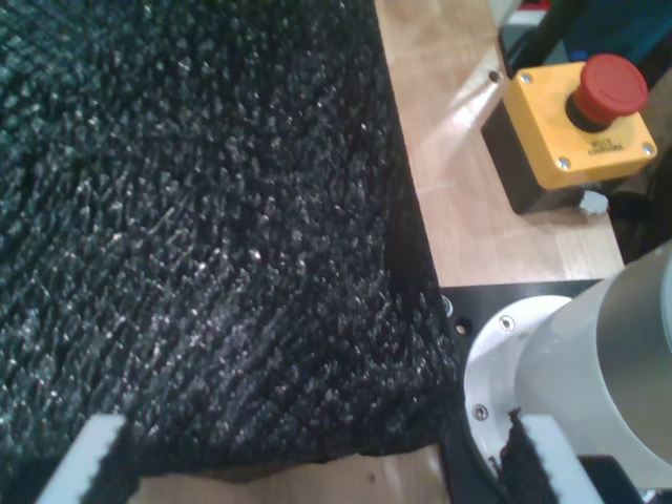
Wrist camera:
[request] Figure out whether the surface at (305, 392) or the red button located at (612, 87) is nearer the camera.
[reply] the surface at (305, 392)
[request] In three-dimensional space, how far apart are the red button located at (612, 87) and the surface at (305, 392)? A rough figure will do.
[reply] 9 inches
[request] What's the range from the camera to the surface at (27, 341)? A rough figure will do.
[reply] 9 inches
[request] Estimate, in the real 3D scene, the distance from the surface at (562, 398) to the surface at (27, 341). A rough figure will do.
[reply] 9 inches
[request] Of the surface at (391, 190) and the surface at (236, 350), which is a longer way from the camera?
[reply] the surface at (391, 190)
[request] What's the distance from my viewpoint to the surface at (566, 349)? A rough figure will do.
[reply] 12 inches
